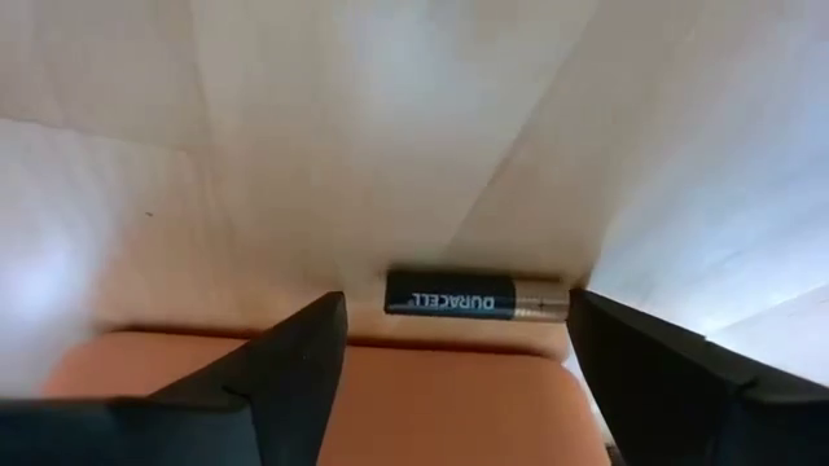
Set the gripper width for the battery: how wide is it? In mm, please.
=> 10 millimetres
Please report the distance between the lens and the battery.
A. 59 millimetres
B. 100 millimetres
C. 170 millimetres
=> B
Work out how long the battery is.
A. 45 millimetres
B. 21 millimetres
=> A
